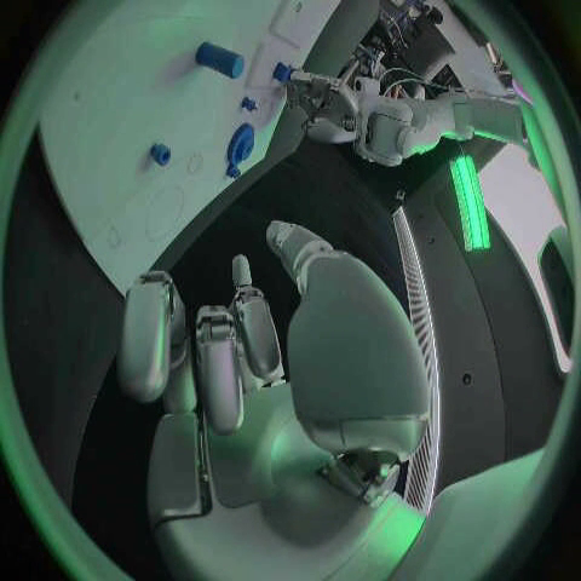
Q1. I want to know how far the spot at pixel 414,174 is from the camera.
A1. Approximately 2.00m.

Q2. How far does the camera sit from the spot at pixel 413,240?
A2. Approximately 1.85m.

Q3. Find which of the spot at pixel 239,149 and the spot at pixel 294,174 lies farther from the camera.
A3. The spot at pixel 294,174.

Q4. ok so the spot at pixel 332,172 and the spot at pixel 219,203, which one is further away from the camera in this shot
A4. The spot at pixel 332,172.

